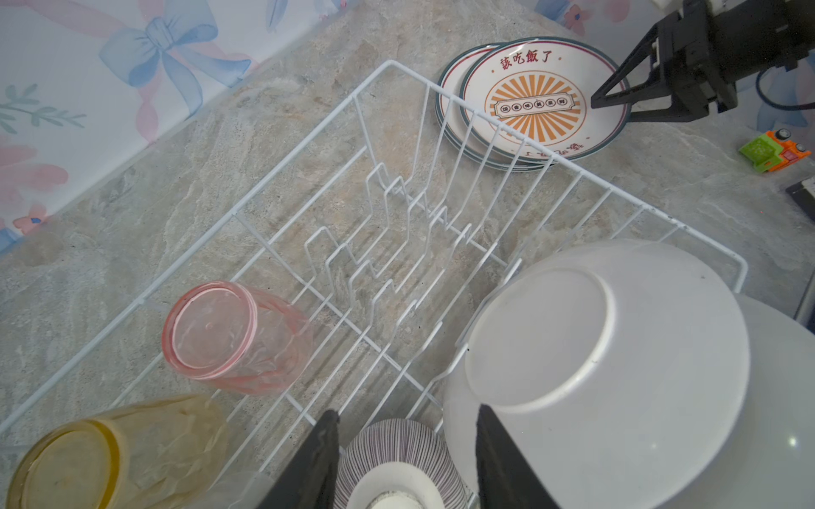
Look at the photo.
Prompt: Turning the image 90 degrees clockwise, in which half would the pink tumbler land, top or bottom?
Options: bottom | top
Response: top

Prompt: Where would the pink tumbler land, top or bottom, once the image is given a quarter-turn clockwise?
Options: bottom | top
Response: top

